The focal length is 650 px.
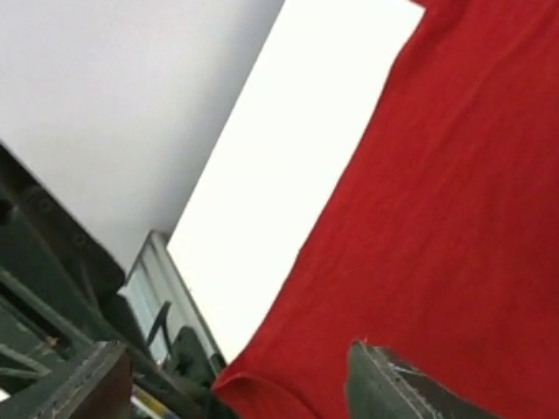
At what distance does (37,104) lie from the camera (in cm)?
71.1

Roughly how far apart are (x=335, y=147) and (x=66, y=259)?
0.373 meters

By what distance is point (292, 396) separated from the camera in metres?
0.498

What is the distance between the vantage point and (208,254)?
0.700 metres

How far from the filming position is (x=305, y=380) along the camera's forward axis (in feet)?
1.648

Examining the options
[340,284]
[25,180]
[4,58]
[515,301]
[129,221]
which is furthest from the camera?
[129,221]

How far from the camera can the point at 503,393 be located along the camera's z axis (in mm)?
362

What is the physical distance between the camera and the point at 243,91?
29.34 inches

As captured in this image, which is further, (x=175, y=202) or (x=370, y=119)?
(x=175, y=202)

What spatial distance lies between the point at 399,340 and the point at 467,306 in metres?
0.057

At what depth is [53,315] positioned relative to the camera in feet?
0.587

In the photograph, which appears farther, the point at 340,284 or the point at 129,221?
the point at 129,221

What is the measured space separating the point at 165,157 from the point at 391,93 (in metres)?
0.359

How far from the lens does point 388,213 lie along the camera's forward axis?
19.11 inches

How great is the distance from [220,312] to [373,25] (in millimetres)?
304

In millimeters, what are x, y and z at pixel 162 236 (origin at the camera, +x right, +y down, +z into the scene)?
(-150, 35, 823)

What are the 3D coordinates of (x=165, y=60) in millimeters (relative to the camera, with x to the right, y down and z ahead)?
(-130, -169, 744)

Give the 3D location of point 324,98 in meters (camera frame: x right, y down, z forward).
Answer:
(0.040, -0.101, 0.604)

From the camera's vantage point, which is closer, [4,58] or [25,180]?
[25,180]

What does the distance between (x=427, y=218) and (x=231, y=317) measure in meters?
0.247

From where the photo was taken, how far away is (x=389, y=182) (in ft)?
1.623

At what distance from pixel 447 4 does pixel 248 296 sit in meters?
0.303

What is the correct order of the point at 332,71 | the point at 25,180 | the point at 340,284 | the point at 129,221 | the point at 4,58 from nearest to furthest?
the point at 25,180, the point at 340,284, the point at 332,71, the point at 4,58, the point at 129,221
